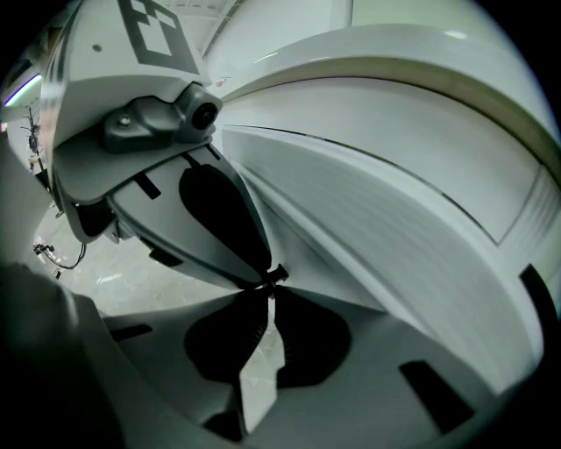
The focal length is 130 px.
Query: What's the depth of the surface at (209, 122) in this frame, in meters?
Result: Depth: 0.079m.
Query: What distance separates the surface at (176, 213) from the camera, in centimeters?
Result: The camera is 6.6cm from the surface at (176, 213).
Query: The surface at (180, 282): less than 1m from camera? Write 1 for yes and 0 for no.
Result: 1
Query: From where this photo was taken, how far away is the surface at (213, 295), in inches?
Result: It's 21.6in away.
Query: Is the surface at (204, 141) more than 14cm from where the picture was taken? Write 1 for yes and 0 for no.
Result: 0
